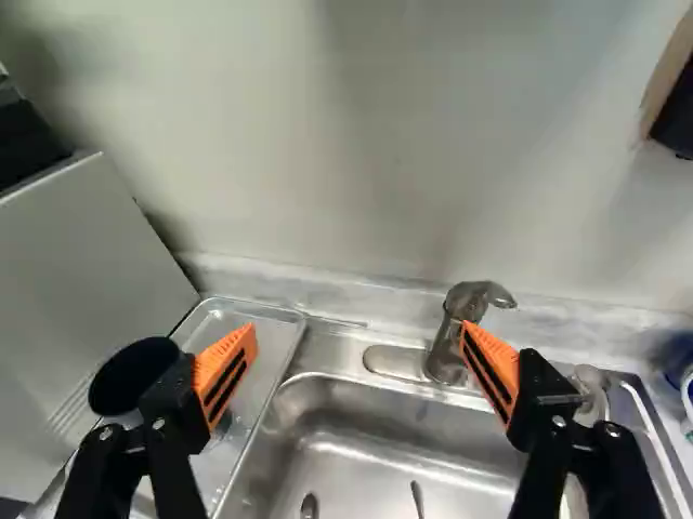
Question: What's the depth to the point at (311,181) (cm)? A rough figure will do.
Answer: It's about 38 cm away.

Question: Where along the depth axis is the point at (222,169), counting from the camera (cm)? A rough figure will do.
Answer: I'd estimate 39 cm.

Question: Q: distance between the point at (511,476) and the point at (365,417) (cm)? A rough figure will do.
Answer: approx 29 cm

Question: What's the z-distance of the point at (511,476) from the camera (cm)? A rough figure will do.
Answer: Approximately 47 cm.

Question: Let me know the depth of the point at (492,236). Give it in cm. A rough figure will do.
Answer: About 37 cm from the camera.

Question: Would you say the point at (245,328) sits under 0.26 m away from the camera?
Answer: Yep

